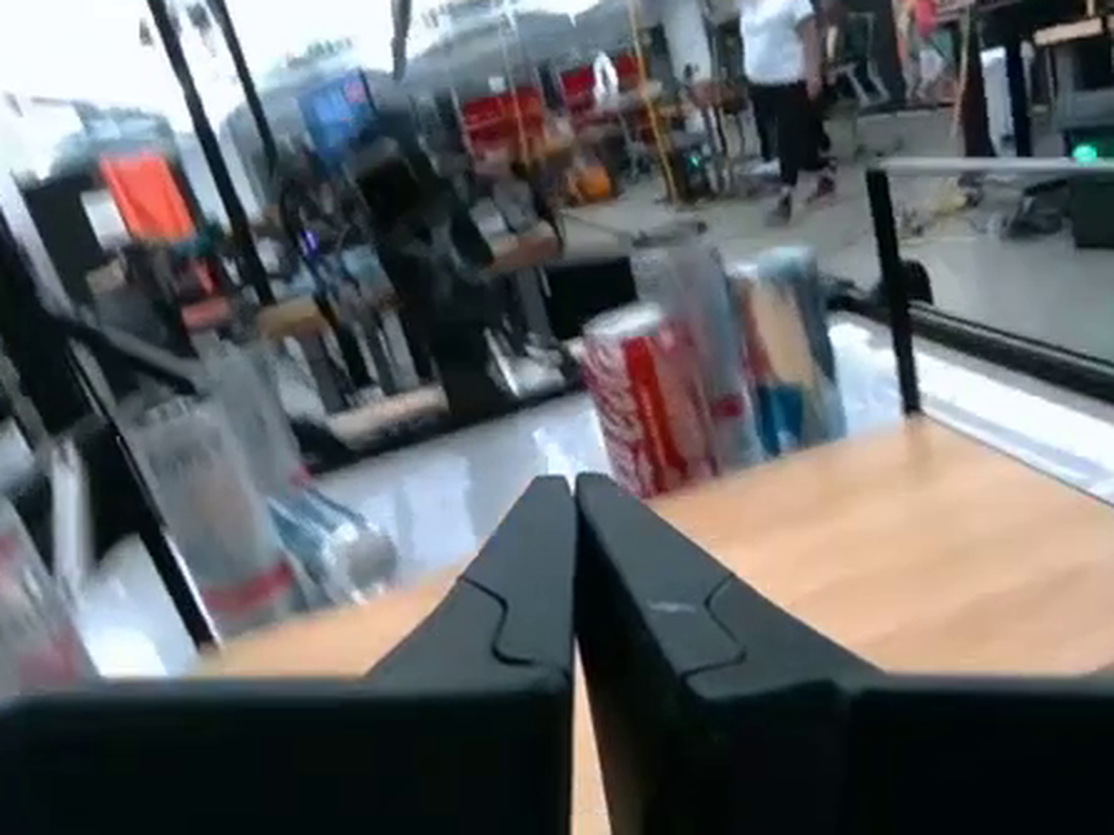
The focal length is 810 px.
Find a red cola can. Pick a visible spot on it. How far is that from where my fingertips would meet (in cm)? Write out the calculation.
Where the fingertips would meet: at (576, 525), depth ≈ 10.9 cm
Red cola can: at (644, 387), depth ≈ 46.8 cm
Forward = object depth - fingertip depth = 46.8 - 10.9 = 35.9 cm
Right of the fingertips ≈ 7.4 cm
Down from the fingertips ≈ -1.8 cm
Straight-line distance = √(forward² + right² + down²) = √(35.9² + 7.4² + (-1.8)²) = 36.7 cm
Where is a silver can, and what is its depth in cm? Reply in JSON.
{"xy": [679, 270], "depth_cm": 49.8}
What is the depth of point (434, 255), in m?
0.56
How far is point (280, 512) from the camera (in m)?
0.55
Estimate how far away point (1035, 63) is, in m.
2.33
